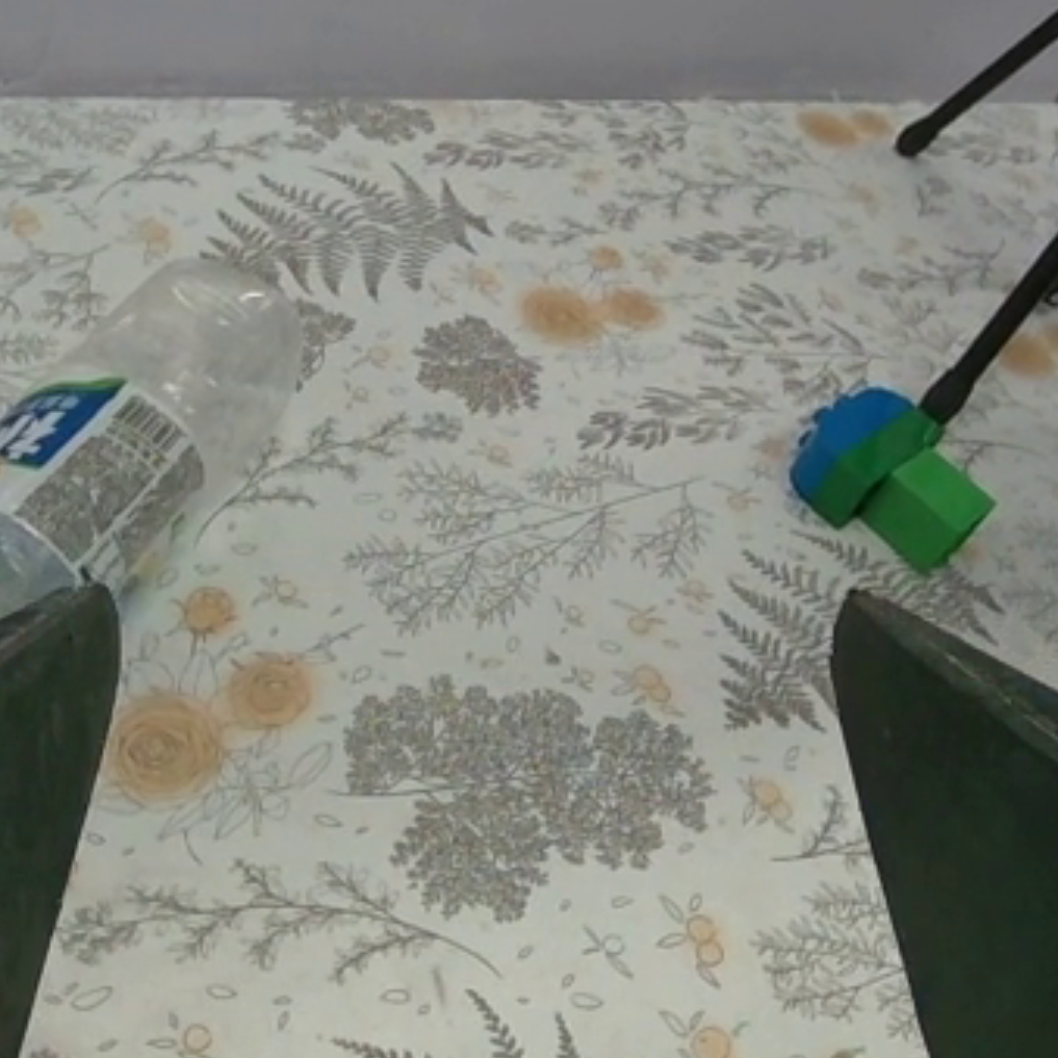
Would moving the green block at (925, 510) rightward in the camera view bring it horizontally closer to the bottle at (148, 422)?
Answer: no
Scanning the image right to left, which of the green block at (925, 510) or the bottle at (148, 422) would the arm reach last?
Answer: the bottle
